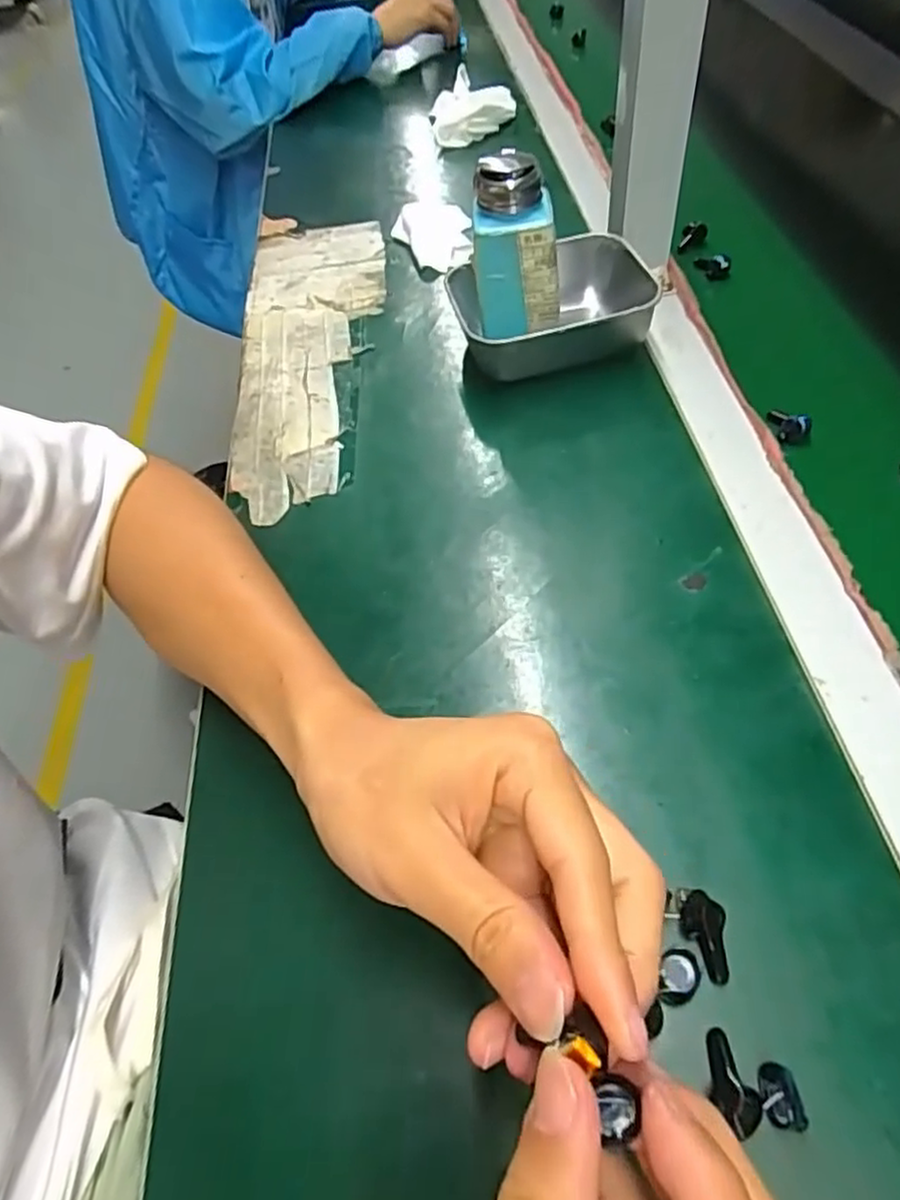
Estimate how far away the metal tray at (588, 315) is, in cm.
49.4
